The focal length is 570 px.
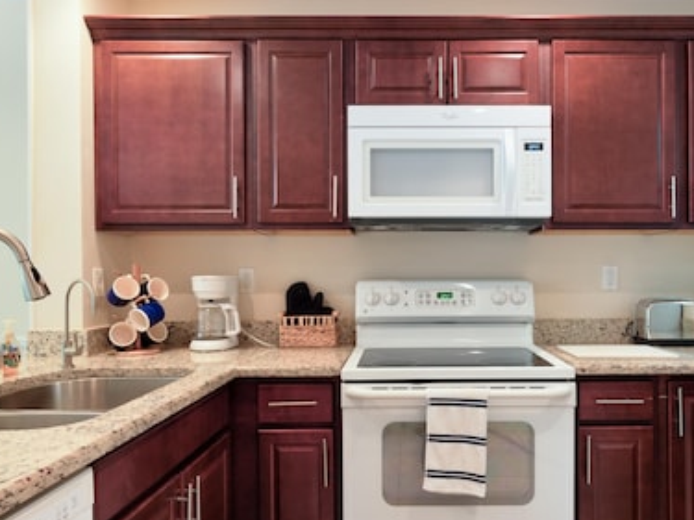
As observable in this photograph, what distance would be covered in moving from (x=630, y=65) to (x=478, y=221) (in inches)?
34.0

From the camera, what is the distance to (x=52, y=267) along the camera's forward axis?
230cm

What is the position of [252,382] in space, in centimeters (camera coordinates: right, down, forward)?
(-33, 43, 201)

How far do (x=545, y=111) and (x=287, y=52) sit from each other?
104cm

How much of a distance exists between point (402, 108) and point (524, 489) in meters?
1.47

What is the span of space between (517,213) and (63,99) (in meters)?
1.82

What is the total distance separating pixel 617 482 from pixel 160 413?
1547 mm

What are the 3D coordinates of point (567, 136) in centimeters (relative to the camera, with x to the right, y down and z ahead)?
(89, -50, 225)

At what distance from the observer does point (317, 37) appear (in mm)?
2320

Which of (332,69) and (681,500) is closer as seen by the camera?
(681,500)

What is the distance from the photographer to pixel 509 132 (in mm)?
2184

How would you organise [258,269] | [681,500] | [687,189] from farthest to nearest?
[258,269] → [687,189] → [681,500]

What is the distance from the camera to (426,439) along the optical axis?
6.02 feet

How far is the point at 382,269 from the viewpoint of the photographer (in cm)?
259

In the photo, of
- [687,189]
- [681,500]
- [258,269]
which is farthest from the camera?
[258,269]

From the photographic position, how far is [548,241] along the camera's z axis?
100 inches

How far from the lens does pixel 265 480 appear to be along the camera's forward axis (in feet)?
6.47

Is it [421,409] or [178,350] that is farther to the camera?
[178,350]

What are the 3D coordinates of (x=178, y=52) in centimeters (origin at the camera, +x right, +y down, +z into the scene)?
(-66, -82, 237)

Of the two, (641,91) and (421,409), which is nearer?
(421,409)

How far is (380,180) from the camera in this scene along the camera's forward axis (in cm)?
224

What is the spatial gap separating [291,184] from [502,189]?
0.84m

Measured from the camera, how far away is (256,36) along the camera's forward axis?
2342 millimetres
